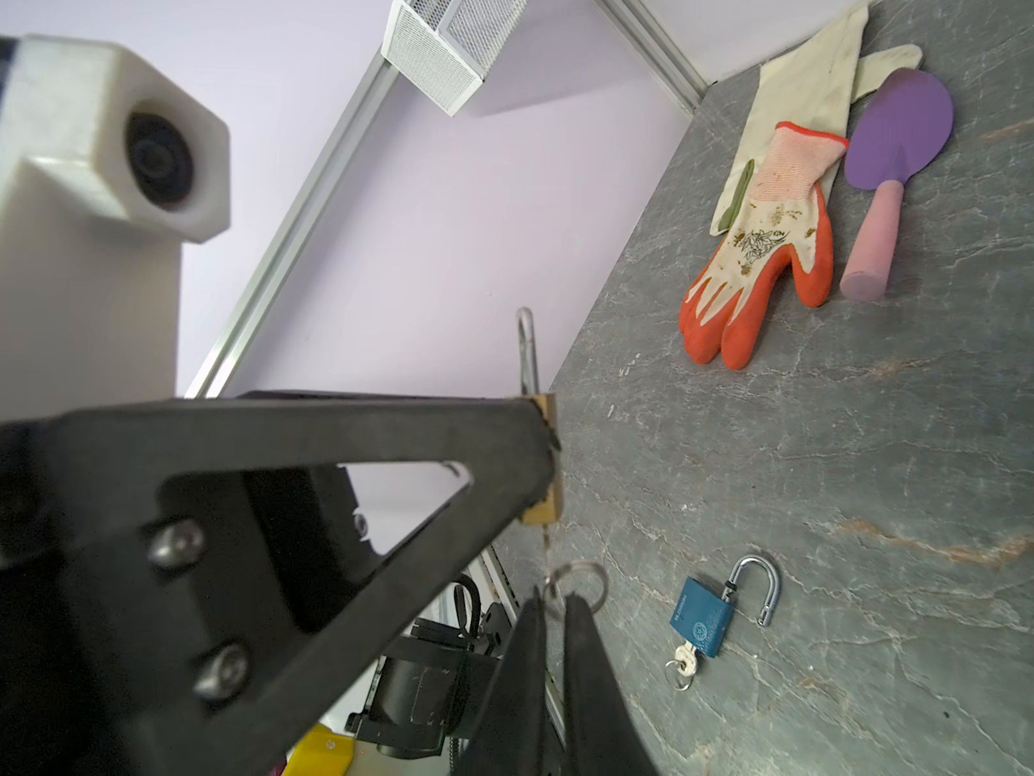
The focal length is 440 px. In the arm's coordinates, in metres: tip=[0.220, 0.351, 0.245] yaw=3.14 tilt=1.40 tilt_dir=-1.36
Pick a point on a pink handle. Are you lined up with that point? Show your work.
Pink handle: pixel (866, 273)
Going straight down, the gripper lands at: (547, 622)
Error right in the image: about 0.096 m
Error up in the image: about 0.214 m
Image right, in the arm's axes = (cos(yaw), sin(yaw)) = (cos(3.14), sin(3.14)) = (-1.000, 0.002)
Image up, in the arm's axes = (-sin(yaw), cos(yaw)) = (-0.002, -1.000)
Move = error right * image right + error up * image up = 0.096 * (-1.000, 0.002) + 0.214 * (-0.002, -1.000) = (-0.096, -0.214) m
Target = tip + move = (0.220, 0.351) + (-0.096, -0.214) = (0.124, 0.137) m
Distance to move = sqrt((-0.096)^2 + (-0.214)^2) = 0.235 m
Lined up (within 0.02 m)? 0.235 >= 0.02, so no
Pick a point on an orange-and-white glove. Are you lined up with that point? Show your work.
Orange-and-white glove: pixel (780, 227)
Going straight down, the gripper lands at: (547, 622)
Error right in the image: about 0.076 m
Error up in the image: about 0.334 m
Image right, in the arm's axes = (cos(yaw), sin(yaw)) = (cos(3.14), sin(3.14)) = (-1.000, 0.002)
Image up, in the arm's axes = (-sin(yaw), cos(yaw)) = (-0.002, -1.000)
Move = error right * image right + error up * image up = 0.076 * (-1.000, 0.002) + 0.334 * (-0.002, -1.000) = (-0.077, -0.334) m
Target = tip + move = (0.220, 0.351) + (-0.077, -0.334) = (0.143, 0.017) m
Distance to move = sqrt((-0.077)^2 + (-0.334)^2) = 0.343 m
Lined up (within 0.02 m)? 0.343 >= 0.02, so no
